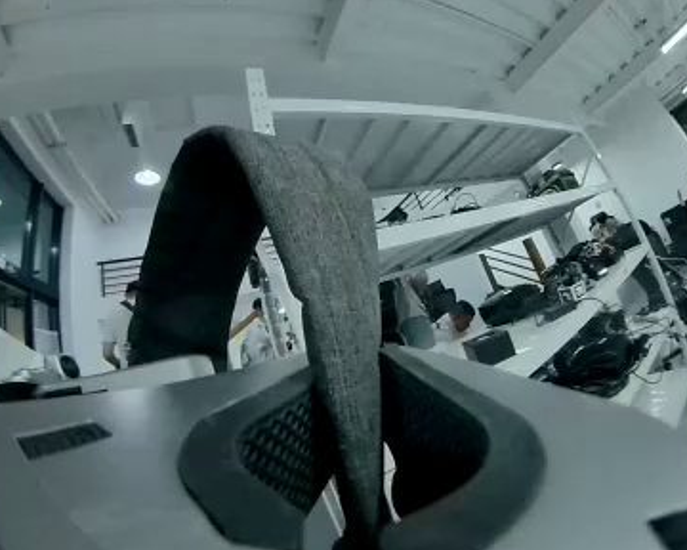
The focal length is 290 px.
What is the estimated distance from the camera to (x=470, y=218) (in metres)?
0.783

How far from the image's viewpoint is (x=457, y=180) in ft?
5.311

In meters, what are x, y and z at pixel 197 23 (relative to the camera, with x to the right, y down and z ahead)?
(-0.825, -1.244, 1.072)

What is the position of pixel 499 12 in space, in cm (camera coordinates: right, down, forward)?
(115.4, -188.9, 136.8)

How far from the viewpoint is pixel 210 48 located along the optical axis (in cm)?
117.4

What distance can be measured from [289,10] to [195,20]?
1.699 feet

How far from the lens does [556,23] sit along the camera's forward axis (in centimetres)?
148.0

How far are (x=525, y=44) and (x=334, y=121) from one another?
2462 mm

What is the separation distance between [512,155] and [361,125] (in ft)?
3.948

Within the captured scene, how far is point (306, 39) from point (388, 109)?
3.757ft

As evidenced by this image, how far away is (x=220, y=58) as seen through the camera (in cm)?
119.7

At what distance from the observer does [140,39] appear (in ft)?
3.290

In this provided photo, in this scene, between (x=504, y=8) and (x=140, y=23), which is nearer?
(x=140, y=23)

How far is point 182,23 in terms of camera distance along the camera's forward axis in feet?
3.425

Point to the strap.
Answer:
(317, 260)

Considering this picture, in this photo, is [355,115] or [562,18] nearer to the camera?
[355,115]

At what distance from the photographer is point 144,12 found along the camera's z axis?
0.902 m

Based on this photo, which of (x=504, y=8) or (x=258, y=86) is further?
(x=504, y=8)
